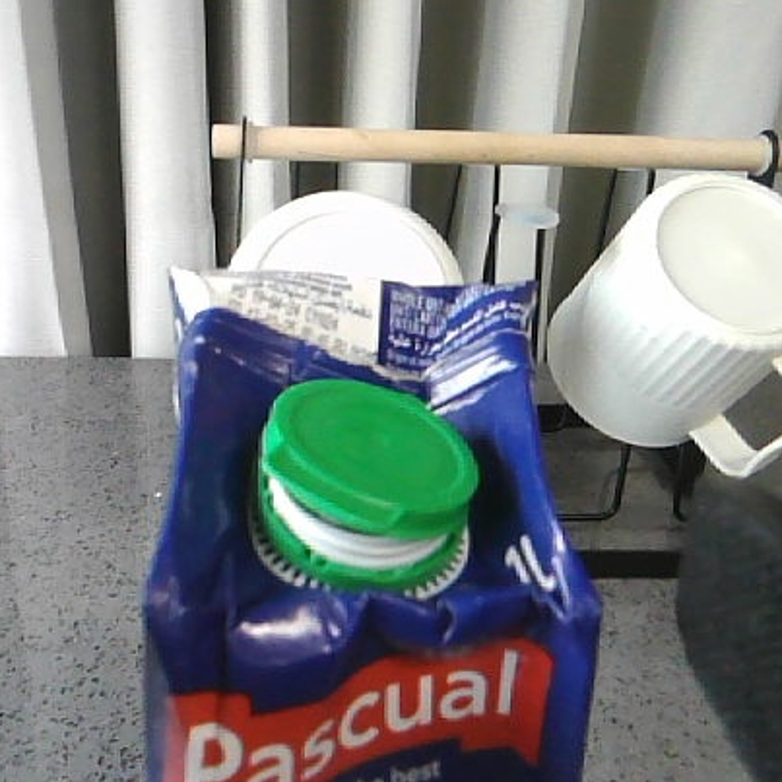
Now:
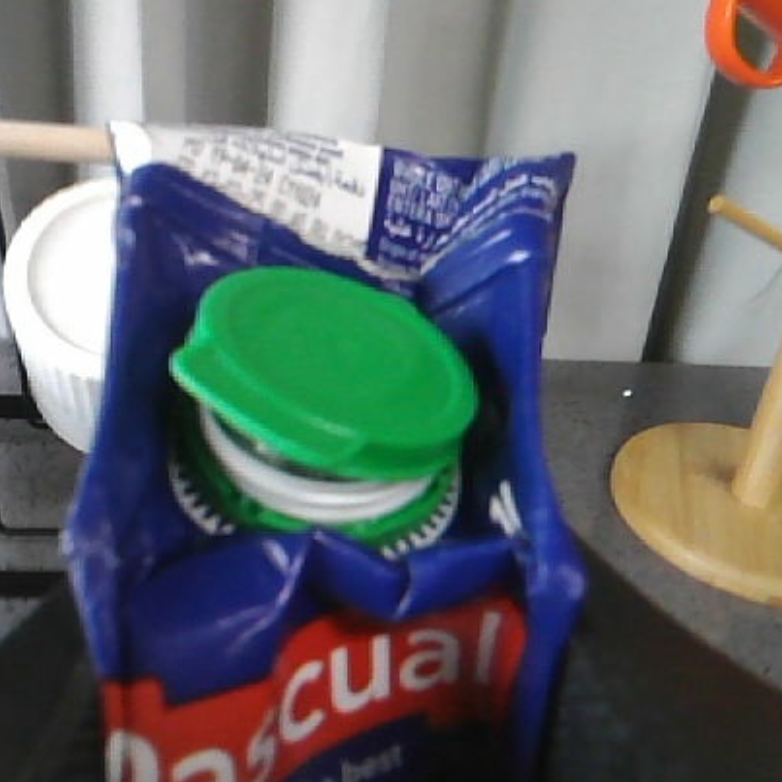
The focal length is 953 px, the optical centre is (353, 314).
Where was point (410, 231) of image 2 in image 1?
moved
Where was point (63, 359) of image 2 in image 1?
[712, 331]
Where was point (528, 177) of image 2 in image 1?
moved
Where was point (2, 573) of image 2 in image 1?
hidden
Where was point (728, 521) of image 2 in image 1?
out of view
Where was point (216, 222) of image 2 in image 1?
moved
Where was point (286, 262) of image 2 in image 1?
moved
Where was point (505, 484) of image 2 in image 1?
on the gripper
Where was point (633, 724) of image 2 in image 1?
on the gripper
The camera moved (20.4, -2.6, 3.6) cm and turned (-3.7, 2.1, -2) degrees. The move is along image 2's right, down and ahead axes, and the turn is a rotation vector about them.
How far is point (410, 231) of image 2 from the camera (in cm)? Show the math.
Match in image 1: it moved, so can't triangulate
Estimated depth ~ 12.9 cm
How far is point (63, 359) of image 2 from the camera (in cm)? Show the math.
Match in image 1: (712, 331)
Lens distortion: small
With the camera's turn undone = (712, 331) rotated by (3.7, -2.1, 2) degrees = (673, 281)
Disparity in x = 673 - 63 = 610 px
Pixels from centre = 673 - 353 = 320 px
Depth = (focal length * move right - pixels from centre * move ahead) / disparity = (953 * 20.4 - 320 * 3.6) / 610 = (19441.2 - 1152) / 610 = 18289.2 / 610 = 30.0 cm
